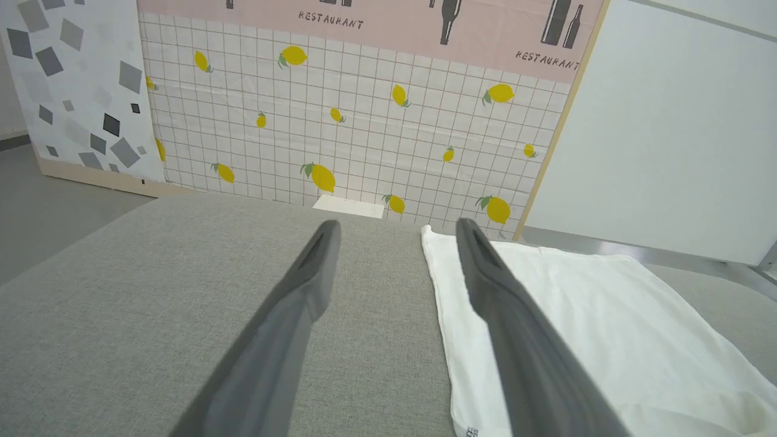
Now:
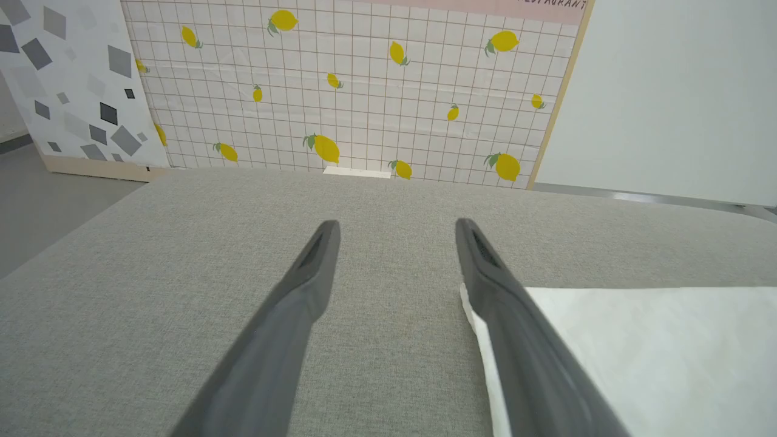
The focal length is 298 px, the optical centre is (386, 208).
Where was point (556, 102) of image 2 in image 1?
[548, 153]
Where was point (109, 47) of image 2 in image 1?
[121, 63]
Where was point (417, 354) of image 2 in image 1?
[391, 413]
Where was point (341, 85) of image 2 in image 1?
[343, 119]
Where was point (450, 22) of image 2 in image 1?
[451, 71]
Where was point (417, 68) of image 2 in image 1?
[417, 111]
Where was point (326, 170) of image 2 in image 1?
[321, 199]
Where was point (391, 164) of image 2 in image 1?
[385, 197]
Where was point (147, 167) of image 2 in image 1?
[142, 180]
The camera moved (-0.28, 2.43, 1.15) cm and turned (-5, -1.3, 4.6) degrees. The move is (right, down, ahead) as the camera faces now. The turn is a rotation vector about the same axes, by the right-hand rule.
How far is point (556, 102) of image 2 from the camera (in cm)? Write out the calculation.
Same point in image 1: (548, 153)
Lens distortion: small
Corrected for the turn = (548, 153) rotated by (5, 1.3, -4.6) degrees = (554, 111)
Disparity in y = 111 - 102 = 9 px, too small to triangulate
Depth ≈ 85.1 cm
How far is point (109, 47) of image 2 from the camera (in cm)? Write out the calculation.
Same point in image 1: (121, 63)
Lens distortion: too large to triangulate
Depth ≈ 85.2 cm
